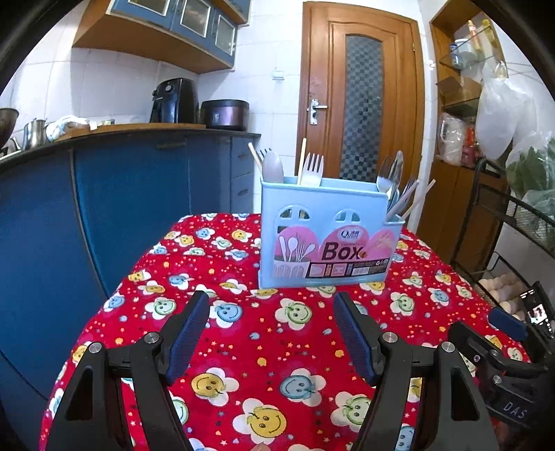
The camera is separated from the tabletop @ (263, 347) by 7.3 in.
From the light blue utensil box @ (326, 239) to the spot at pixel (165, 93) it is 39.9 in.
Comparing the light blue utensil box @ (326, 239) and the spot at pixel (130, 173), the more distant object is the spot at pixel (130, 173).
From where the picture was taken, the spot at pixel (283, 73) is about 44.7 in away.
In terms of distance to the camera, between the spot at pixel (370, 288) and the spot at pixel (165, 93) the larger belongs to the spot at pixel (165, 93).
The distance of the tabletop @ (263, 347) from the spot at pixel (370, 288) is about 6.2 in.
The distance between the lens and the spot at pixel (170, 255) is 12.9 in.
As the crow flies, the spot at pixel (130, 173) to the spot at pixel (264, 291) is 19.7 in.
